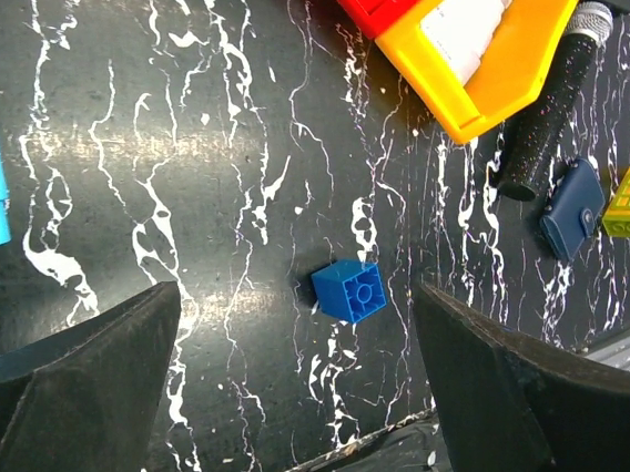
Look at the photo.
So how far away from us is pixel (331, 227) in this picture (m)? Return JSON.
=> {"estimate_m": 0.333}
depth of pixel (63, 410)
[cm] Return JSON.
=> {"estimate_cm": 7.5}
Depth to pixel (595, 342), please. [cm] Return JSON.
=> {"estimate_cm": 60.1}
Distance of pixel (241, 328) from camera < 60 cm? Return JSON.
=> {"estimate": true}
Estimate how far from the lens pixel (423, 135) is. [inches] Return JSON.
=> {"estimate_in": 15.1}
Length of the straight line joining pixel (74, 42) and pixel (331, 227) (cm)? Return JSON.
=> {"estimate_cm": 20.1}
